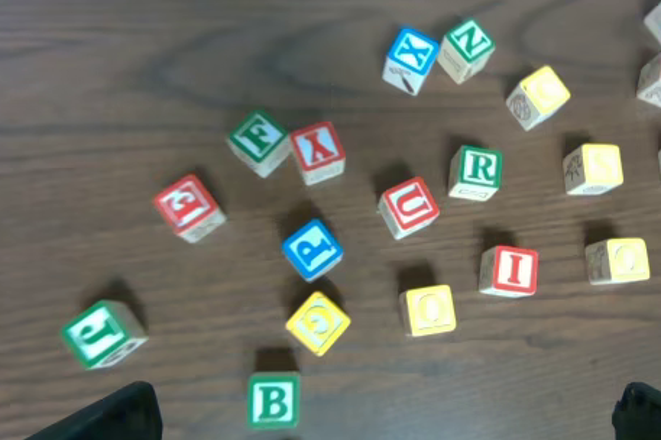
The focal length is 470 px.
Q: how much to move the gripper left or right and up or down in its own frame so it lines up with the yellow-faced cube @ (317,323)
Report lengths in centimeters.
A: 4.1 left, 10.4 down
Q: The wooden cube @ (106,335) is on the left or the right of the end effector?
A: left
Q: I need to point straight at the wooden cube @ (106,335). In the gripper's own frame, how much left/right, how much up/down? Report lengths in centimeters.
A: 16.6 left, 10.0 down
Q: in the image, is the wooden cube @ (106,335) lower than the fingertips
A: no
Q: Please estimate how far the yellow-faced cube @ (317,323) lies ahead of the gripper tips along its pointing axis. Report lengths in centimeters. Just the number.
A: 17.4
